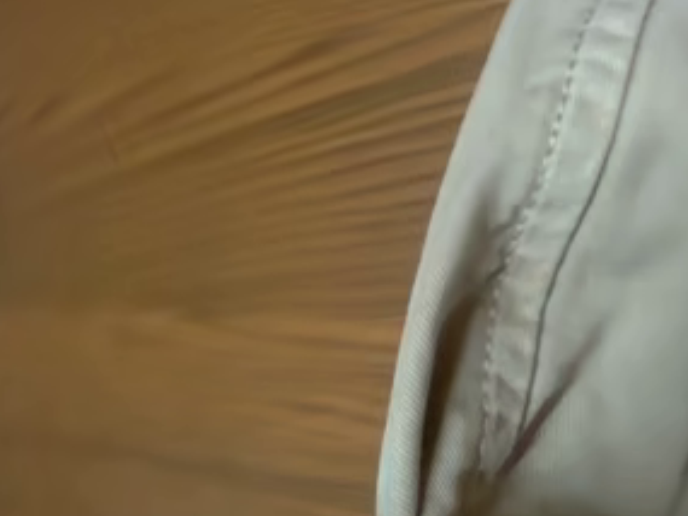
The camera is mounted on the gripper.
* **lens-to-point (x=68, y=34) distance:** 43.4 cm
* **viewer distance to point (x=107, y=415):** 42.8 cm
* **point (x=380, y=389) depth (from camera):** 32.6 cm
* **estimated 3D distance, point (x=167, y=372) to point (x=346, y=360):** 11.1 cm
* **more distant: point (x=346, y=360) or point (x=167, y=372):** point (x=167, y=372)
